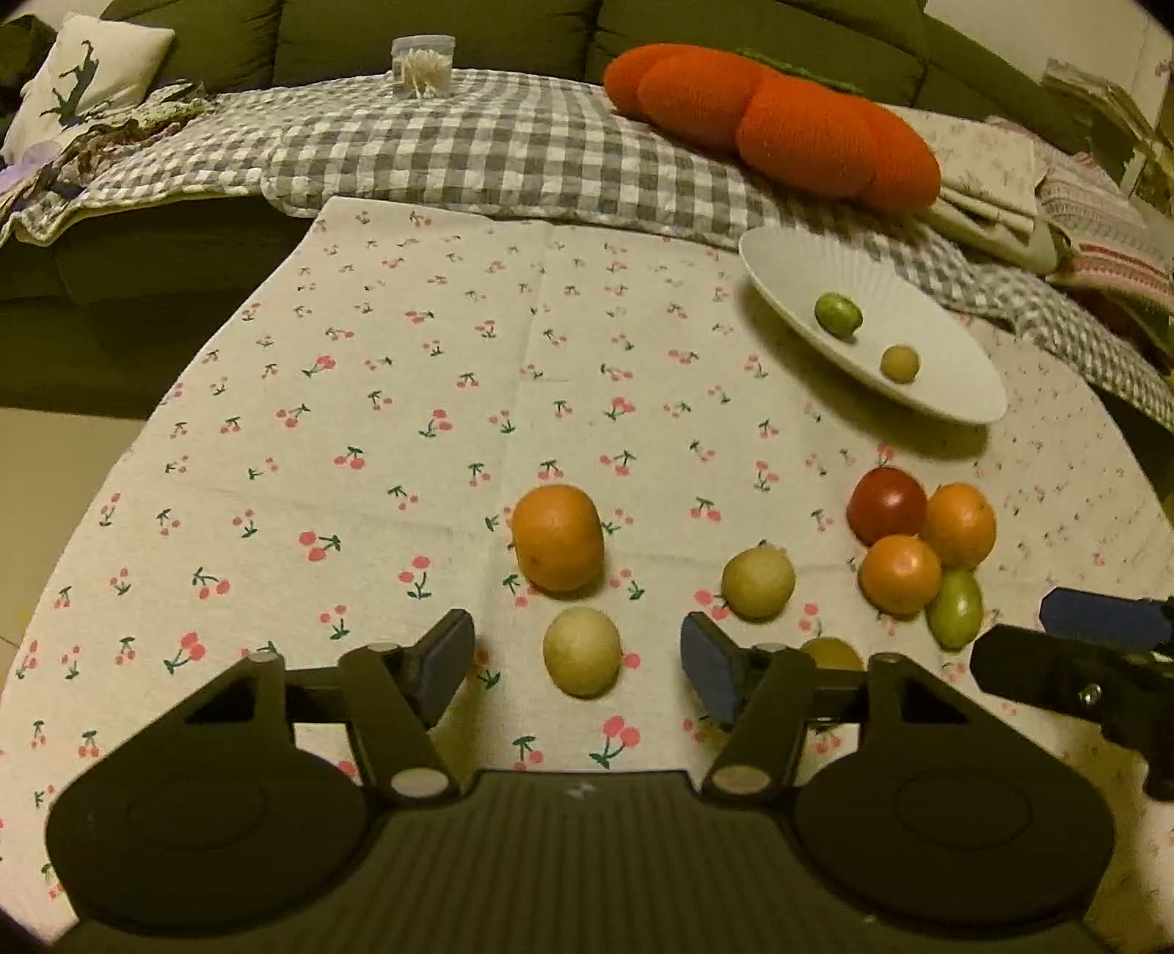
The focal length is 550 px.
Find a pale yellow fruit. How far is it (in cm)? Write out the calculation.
Pixel: (582, 650)
Endpoints: (544, 660), (621, 645)
Size in the image = sqrt((621 - 544)^2 + (660 - 645)^2) = 78 px
Real size ≈ 2.4 cm
Distance from the camera = focal length * real size / size in the image = 550 * 2.4 / 78 = 16.9 cm
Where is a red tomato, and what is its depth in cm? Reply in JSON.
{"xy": [886, 501], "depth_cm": 21.2}
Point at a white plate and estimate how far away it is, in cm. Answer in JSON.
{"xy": [778, 254], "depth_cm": 34.4}
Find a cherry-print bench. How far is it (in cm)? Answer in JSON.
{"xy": [353, 441], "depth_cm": 22.3}
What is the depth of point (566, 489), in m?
0.182
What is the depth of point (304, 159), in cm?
35.3
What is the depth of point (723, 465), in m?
0.248
